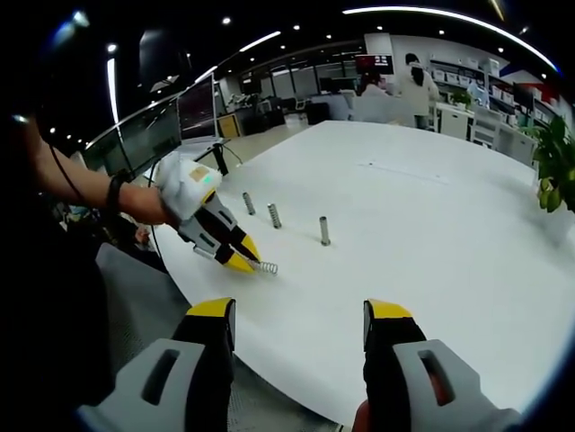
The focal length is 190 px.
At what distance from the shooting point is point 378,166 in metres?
0.527

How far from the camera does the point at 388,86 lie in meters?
2.408

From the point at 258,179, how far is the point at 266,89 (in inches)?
222.85

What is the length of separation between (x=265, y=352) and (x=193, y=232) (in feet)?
0.616

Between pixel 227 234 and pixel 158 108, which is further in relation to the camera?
pixel 158 108

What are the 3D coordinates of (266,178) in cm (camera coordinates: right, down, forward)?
(-9.2, -13.2, 59.6)

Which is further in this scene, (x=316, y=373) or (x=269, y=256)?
(x=269, y=256)

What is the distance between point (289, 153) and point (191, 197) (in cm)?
60.8

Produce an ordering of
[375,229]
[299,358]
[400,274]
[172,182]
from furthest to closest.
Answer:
[375,229], [400,274], [299,358], [172,182]

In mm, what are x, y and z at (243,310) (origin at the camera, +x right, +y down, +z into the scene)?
(-80, 140, 262)

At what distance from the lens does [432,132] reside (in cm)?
76.1

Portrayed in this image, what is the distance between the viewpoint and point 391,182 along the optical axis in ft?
1.476

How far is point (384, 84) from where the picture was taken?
7.800 feet

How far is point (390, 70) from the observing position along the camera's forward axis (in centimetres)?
210.9

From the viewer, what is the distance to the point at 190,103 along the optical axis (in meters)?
0.560

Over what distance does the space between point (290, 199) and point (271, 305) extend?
10.88 inches

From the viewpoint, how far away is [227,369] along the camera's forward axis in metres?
0.063

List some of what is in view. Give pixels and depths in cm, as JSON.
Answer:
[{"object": "bare pin", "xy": [323, 230], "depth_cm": 31.6}]
